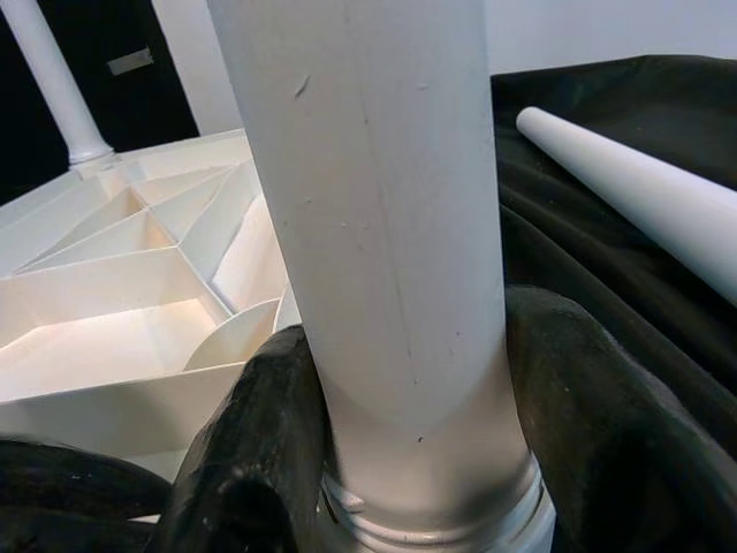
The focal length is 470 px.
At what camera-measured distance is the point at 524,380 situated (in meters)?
0.076

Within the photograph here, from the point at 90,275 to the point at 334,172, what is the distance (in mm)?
258

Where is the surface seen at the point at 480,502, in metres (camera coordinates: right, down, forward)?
(0.019, 0.041, 0.082)

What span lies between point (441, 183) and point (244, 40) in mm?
32

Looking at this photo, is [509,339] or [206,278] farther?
[206,278]

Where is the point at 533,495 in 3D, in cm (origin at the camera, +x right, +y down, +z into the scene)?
(3.0, 4.1, 8.5)

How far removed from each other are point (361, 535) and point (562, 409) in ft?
0.151

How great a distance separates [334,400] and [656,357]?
0.148m

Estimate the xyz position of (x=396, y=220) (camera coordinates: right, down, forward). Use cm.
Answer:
(0.4, -0.7, 6.3)

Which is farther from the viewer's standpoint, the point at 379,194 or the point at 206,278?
the point at 206,278

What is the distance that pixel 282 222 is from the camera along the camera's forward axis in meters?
0.068

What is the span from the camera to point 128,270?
268mm

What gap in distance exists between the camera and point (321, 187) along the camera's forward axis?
0.207ft

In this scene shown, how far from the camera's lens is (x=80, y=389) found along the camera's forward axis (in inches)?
6.06

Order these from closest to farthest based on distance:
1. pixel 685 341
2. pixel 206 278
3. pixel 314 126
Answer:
pixel 314 126, pixel 685 341, pixel 206 278

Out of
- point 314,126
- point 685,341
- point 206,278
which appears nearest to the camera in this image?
point 314,126

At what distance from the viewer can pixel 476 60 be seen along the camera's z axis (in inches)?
2.48

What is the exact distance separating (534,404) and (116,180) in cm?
47.5

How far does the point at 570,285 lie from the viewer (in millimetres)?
229

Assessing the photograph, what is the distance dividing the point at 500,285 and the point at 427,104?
3.2 cm

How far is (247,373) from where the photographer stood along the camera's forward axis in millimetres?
73

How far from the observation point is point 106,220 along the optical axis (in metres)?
0.361

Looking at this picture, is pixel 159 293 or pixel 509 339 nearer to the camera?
pixel 509 339
